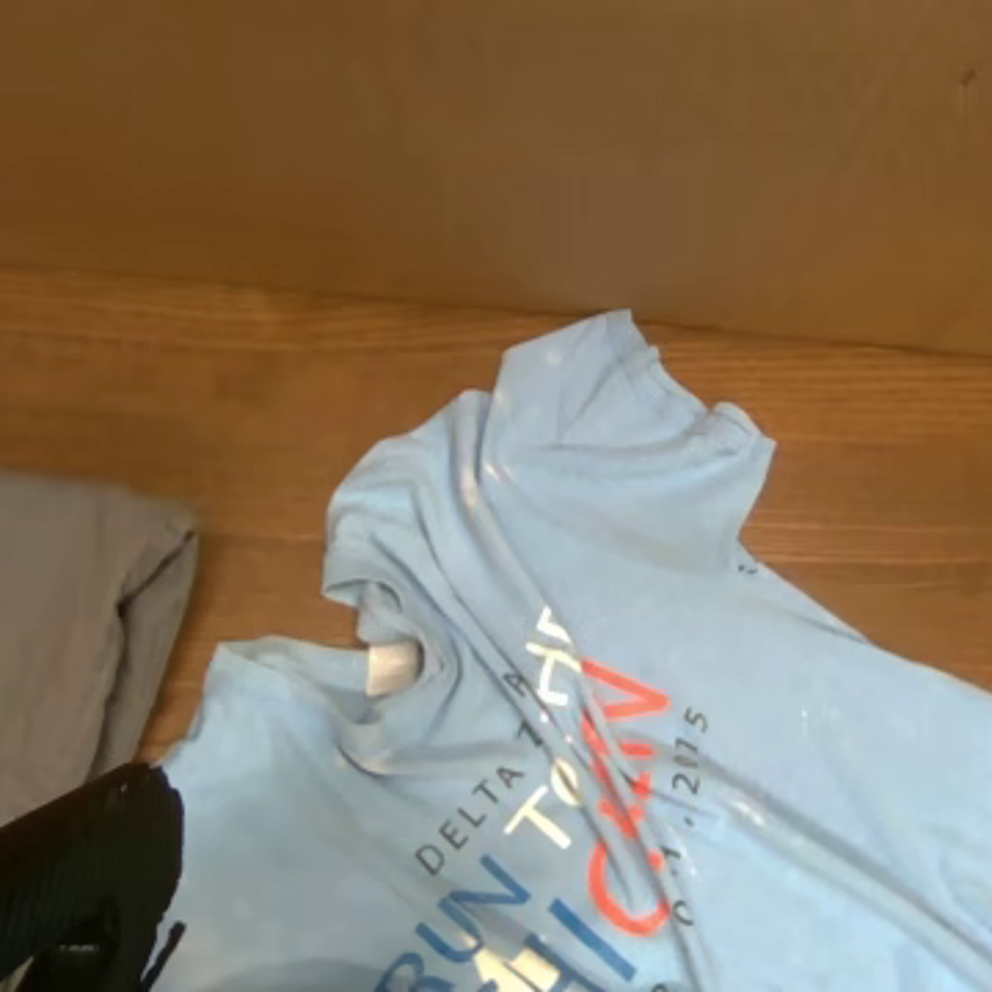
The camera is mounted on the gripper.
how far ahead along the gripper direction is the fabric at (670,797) 30.1 centimetres
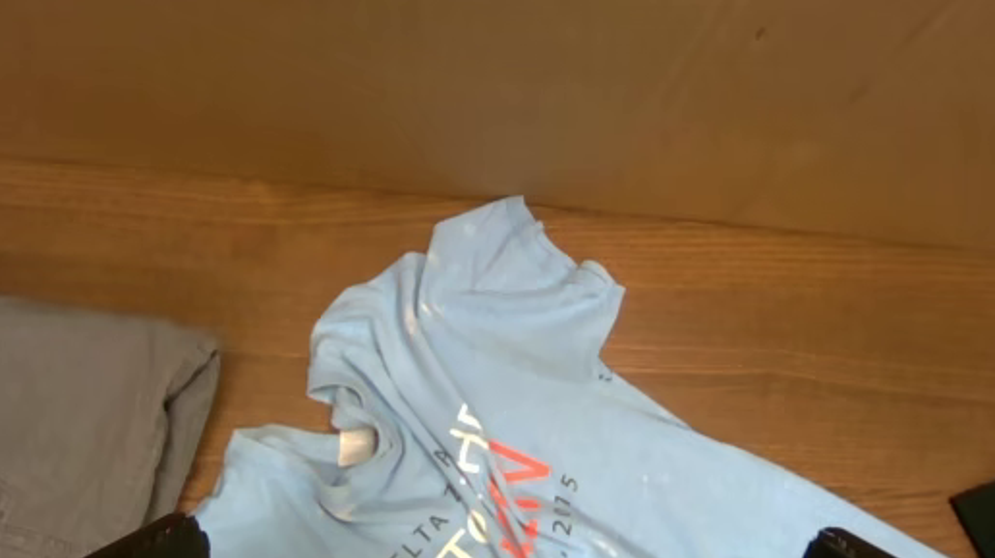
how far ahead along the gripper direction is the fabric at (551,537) 30.1 centimetres
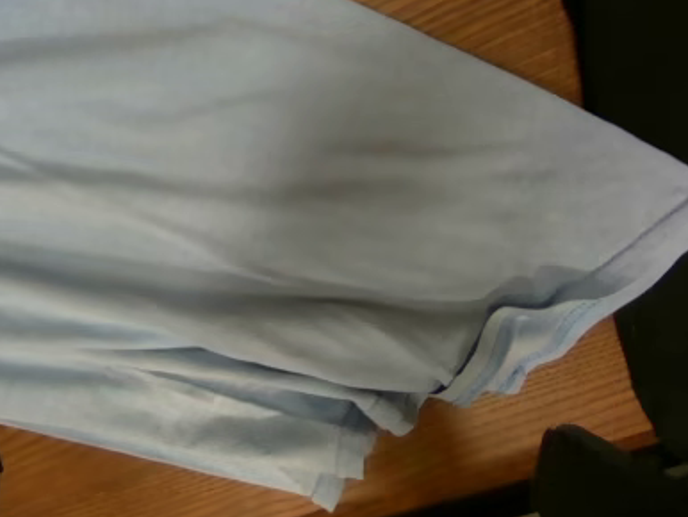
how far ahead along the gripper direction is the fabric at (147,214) 21.3 centimetres
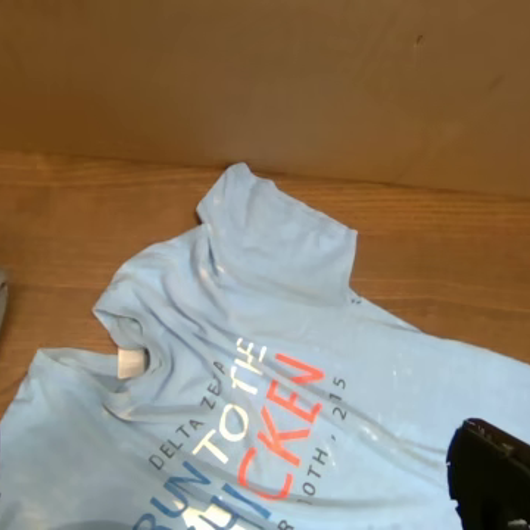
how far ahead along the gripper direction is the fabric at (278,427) 30.1 centimetres
